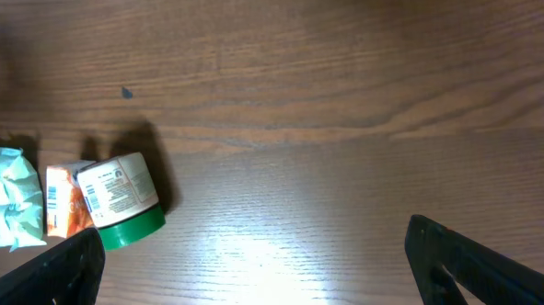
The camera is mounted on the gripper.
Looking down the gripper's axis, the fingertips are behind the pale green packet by 0.22 m.
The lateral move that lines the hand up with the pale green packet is 0.28 m left.
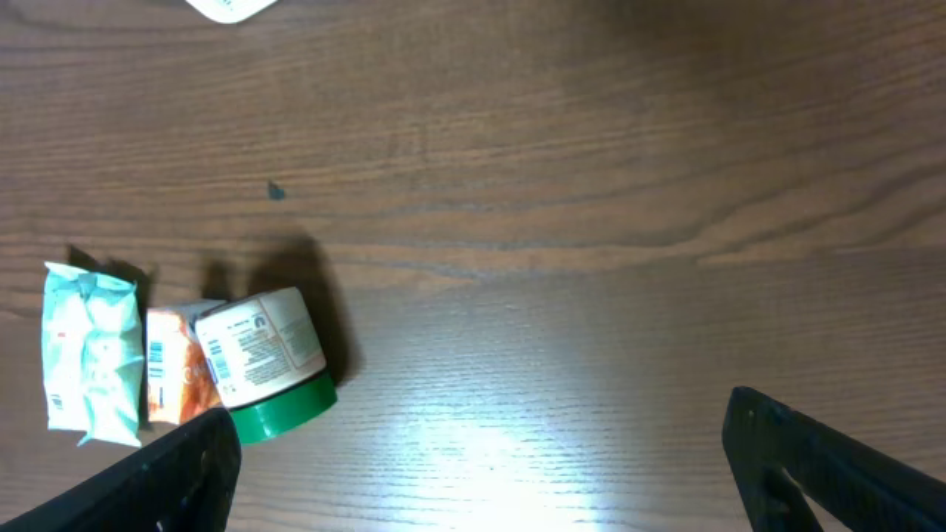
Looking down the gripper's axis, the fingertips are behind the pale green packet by 0.21 m.
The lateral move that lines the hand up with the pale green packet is 0.27 m left.
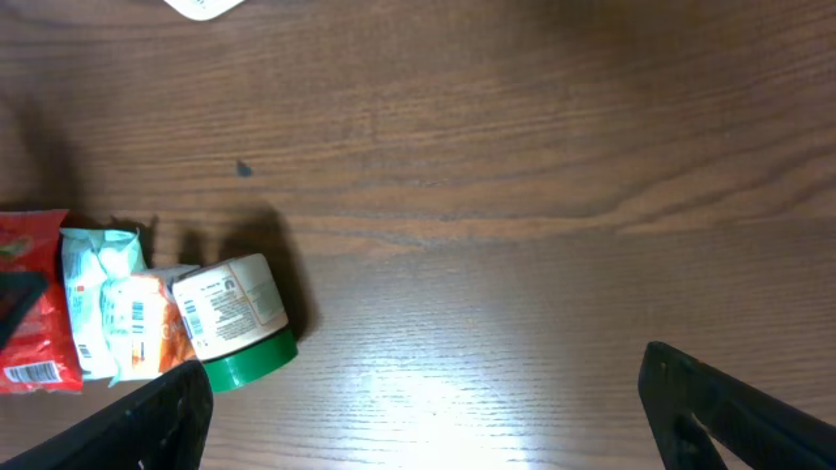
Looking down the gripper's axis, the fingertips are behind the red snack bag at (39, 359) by 0.20 m.
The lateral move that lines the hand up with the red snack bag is 0.31 m left.
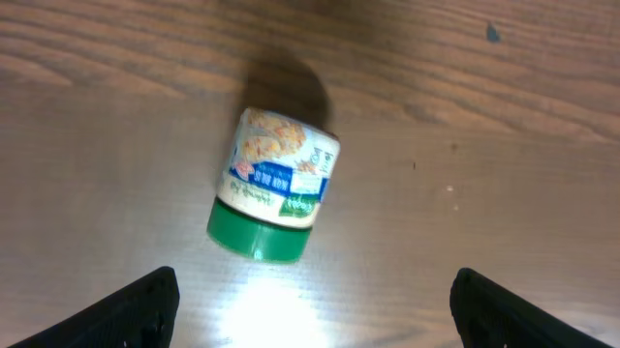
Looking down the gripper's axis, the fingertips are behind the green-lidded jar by 0.08 m.
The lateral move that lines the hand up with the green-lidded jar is 0.02 m left.
